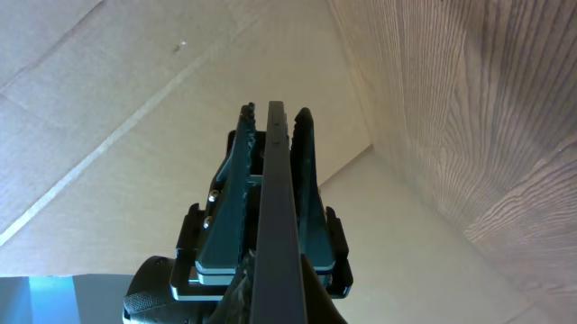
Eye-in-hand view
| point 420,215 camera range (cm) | 88.3 |
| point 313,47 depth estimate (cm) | 54.2 |
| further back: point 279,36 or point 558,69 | point 279,36 |
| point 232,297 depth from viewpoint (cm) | 6.7 |
